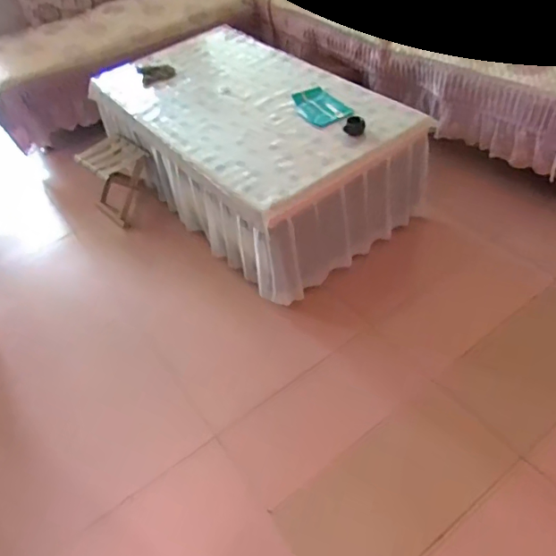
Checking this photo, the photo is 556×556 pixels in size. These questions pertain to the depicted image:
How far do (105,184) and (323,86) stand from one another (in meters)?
0.93

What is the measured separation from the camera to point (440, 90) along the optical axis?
1930mm

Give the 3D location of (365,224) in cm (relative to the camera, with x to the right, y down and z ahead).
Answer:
(30.0, -18.3, 171.8)

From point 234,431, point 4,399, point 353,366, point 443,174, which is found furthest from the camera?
point 443,174

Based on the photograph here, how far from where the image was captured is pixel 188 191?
1.96m

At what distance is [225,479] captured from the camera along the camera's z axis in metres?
1.44

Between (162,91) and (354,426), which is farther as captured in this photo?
(162,91)

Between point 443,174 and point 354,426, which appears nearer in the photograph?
point 354,426

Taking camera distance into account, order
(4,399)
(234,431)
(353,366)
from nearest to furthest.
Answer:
1. (234,431)
2. (353,366)
3. (4,399)

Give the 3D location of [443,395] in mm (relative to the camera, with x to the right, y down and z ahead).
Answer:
(541, 384, 1626)

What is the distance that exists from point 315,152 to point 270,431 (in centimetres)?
87.5

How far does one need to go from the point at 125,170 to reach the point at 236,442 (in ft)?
3.78

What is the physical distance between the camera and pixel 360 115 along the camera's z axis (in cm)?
165.2

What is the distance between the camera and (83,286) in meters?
1.99

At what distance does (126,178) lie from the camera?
78.25 inches

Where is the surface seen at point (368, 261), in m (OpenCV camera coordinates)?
(0.344, -0.063, 1.891)

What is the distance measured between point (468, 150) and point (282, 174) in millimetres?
935

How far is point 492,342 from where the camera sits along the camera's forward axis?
62.22 inches

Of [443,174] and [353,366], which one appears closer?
[353,366]

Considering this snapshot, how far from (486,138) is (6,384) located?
80.57 inches

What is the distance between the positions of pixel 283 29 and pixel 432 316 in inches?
69.27

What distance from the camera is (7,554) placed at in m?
1.56

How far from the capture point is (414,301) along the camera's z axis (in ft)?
6.27
